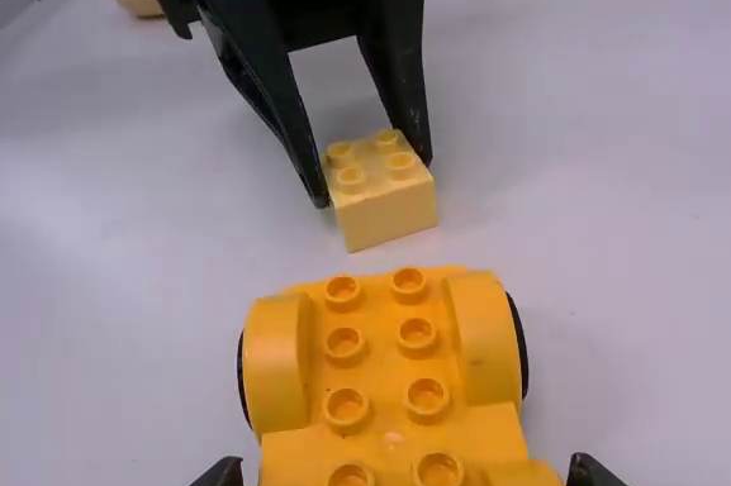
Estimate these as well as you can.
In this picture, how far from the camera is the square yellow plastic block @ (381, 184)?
6.2 inches
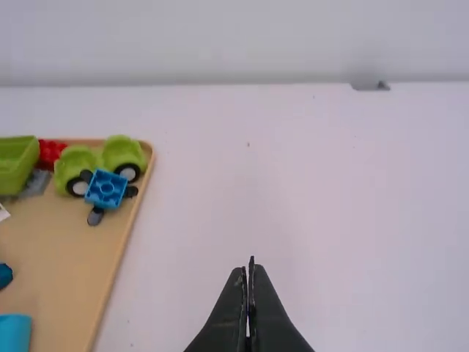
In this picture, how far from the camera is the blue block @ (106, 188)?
11.2 inches
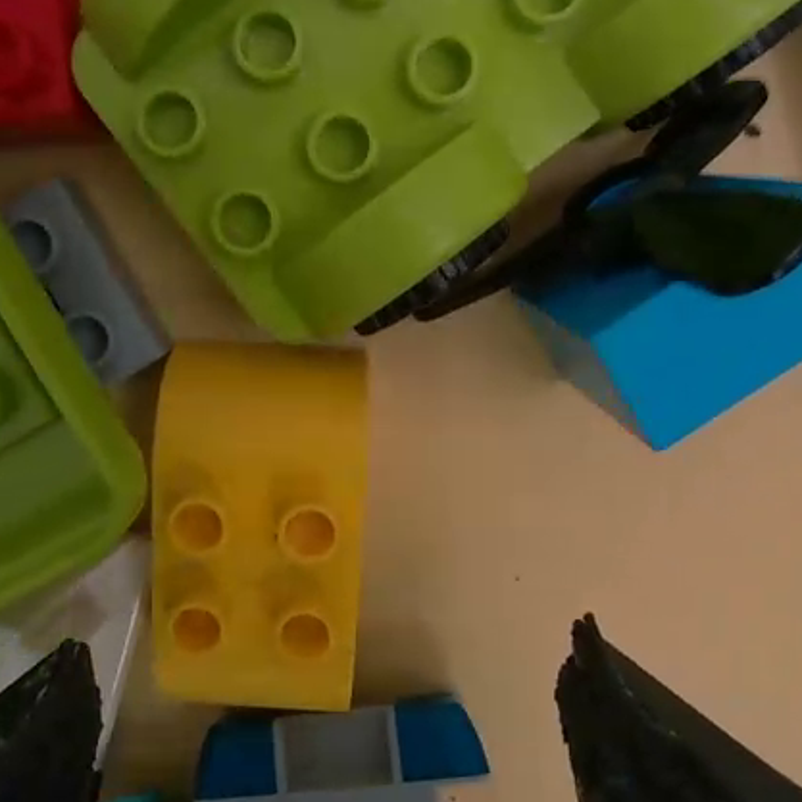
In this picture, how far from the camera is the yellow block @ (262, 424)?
4.4 inches
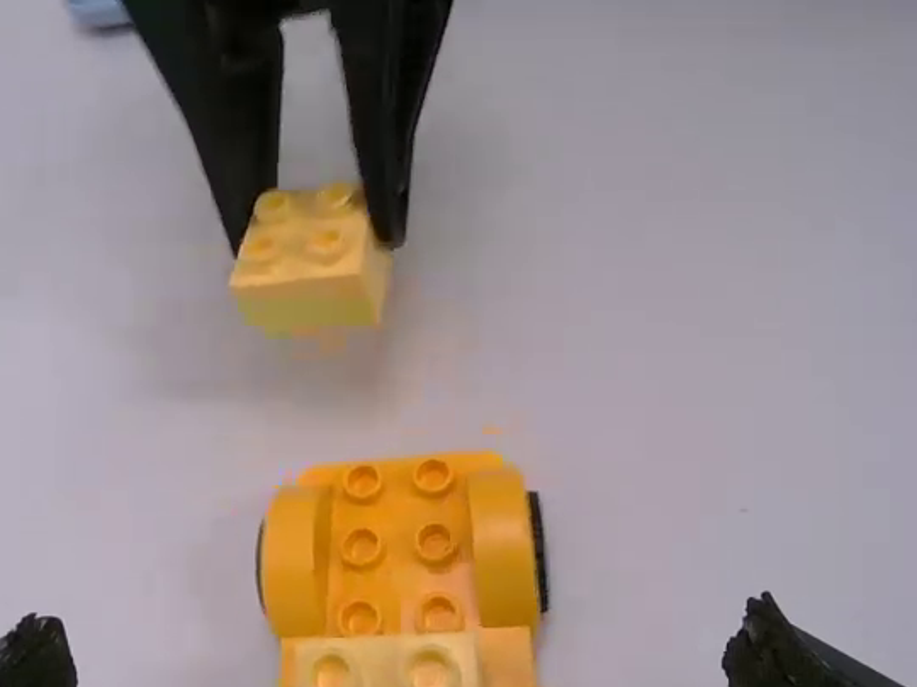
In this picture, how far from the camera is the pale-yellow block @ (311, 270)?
6.1 inches
